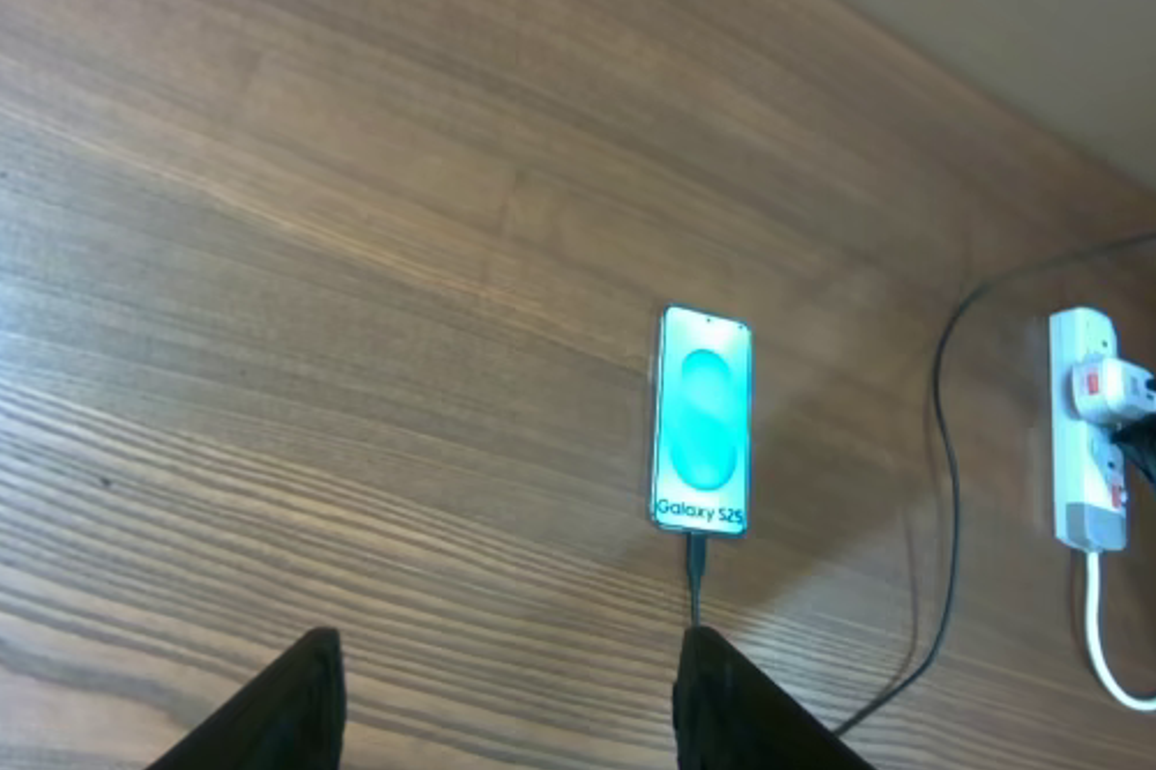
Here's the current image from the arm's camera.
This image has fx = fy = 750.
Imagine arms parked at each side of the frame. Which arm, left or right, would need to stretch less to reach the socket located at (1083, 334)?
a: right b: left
a: right
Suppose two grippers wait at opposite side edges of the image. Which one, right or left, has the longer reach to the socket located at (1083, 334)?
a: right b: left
b: left
